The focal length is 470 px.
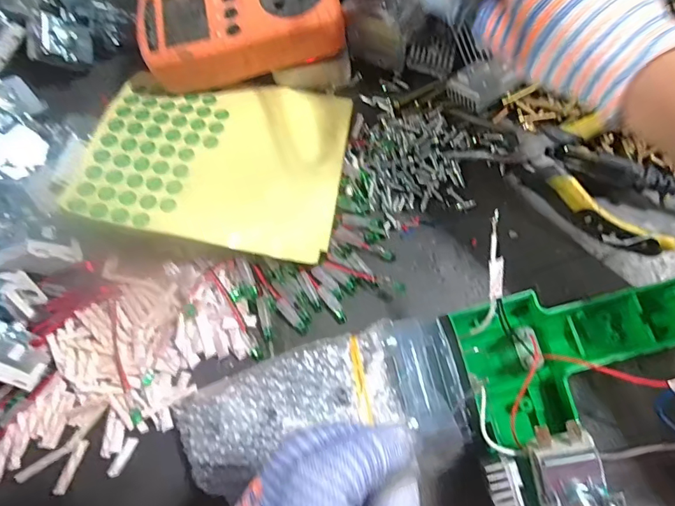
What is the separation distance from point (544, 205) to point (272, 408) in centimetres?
21.3

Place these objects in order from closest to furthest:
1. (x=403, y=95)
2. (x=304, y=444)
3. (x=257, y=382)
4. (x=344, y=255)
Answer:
1. (x=304, y=444)
2. (x=257, y=382)
3. (x=344, y=255)
4. (x=403, y=95)

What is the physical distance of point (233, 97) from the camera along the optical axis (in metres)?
0.326

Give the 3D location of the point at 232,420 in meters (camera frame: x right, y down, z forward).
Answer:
(-0.058, 0.094, 0.274)

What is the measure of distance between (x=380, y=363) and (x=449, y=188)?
128 mm

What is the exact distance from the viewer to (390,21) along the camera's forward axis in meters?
0.307

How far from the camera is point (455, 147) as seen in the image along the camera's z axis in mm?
323

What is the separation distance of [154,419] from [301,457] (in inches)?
6.07

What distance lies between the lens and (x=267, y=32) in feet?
0.951

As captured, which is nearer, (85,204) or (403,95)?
(85,204)

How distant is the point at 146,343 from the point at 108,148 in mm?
124

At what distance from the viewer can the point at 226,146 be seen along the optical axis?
305 millimetres

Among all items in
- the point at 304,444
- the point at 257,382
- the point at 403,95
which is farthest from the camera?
the point at 403,95

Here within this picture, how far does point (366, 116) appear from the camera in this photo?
33.7 centimetres

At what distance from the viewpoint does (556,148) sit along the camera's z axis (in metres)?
0.300

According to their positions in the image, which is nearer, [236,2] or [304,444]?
[304,444]

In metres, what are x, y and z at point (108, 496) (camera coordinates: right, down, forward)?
(-0.132, 0.141, 0.290)

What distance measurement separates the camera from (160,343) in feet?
0.985

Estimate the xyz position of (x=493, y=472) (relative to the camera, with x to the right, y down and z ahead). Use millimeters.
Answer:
(74, 104, 225)

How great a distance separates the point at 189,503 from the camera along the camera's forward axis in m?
0.285

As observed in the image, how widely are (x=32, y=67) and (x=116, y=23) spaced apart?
2.89 inches

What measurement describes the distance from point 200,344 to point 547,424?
207 millimetres

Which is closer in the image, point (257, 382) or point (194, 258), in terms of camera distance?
point (257, 382)
